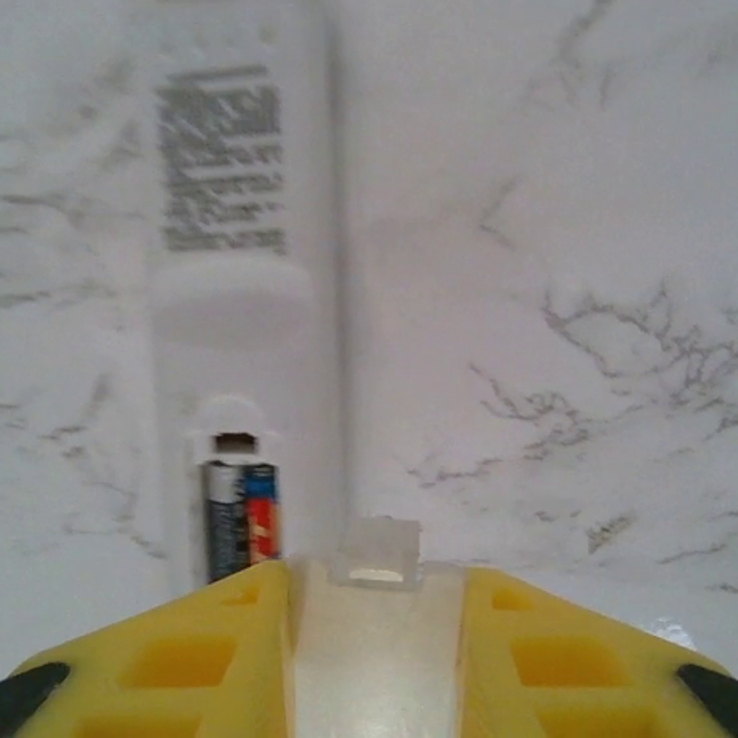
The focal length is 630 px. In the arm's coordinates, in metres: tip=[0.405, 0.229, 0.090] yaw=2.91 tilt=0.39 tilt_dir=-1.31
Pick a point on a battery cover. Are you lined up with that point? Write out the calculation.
Battery cover: pixel (376, 620)
Where the gripper would land: (383, 583)
Offset right in the image ~ -0.002 m
Offset up in the image ~ -0.007 m
Image right, in the arm's axes = (cos(yaw), sin(yaw)) = (cos(2.91), sin(2.91)) = (-0.973, 0.230)
Image up, in the arm's axes = (-sin(yaw), cos(yaw)) = (-0.230, -0.973)
Move = offset right * image right + offset up * image up = -0.002 * (-0.973, 0.230) + (-0.007) * (-0.230, -0.973) = (0.004, 0.006) m
Target = tip + move = (0.405, 0.229) + (0.004, 0.006) = (0.409, 0.235) m
Distance to move = sqrt(0.004**2 + 0.006**2) = 0.007 m
Lined up (within 0.02 m)? 0.007 < 0.02, so yes
